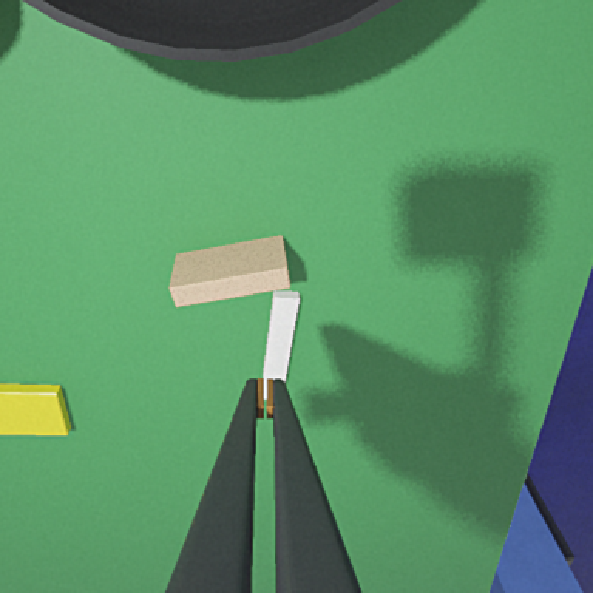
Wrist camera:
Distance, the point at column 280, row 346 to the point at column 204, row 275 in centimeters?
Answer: 7.6
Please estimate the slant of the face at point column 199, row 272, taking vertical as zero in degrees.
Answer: 0
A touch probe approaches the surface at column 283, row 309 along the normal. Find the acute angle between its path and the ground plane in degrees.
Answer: 90
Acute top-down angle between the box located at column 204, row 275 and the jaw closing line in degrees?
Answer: 10
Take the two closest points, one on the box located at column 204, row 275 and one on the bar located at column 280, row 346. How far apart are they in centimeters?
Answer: 2.2
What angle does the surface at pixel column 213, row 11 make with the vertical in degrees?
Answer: 31
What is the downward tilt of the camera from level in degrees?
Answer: 53
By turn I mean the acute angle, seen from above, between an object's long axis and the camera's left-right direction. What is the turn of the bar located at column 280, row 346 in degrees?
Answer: 82
